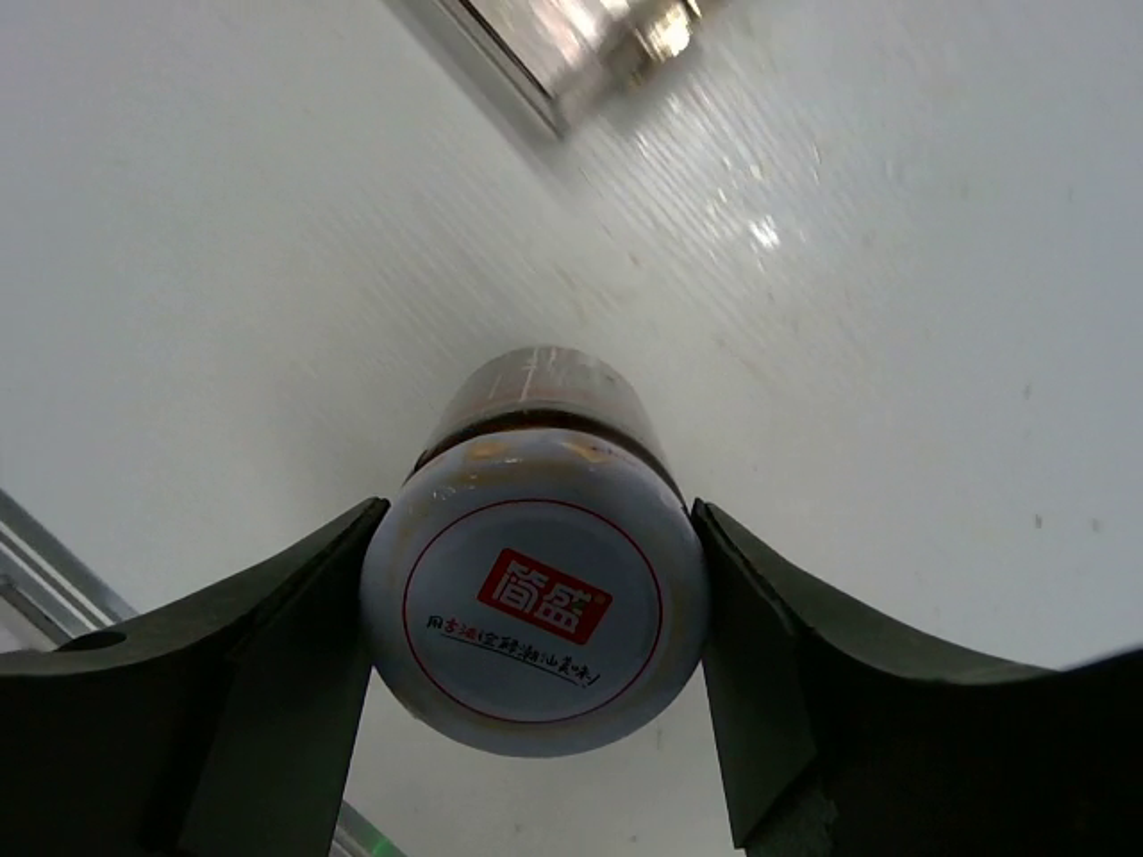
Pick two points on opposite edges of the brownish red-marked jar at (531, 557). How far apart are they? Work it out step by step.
Actual size ≈ 5.8 cm
Edge pixels: (365, 621), (680, 501)
Size in the image = √((680 - 365)² + (621 - 501)²) = 337 px
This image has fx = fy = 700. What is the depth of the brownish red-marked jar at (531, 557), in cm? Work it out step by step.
Depth = focal length · actual size / size in the image = 700 · 5.8 / 337 = 12.0 cm
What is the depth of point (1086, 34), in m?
0.23
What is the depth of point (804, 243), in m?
0.24
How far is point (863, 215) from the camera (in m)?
0.24
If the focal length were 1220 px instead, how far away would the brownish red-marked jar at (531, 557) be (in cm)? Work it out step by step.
Depth = focal length · actual size / size in the image = 1220 · 5.8 / 337 = 21.0 cm
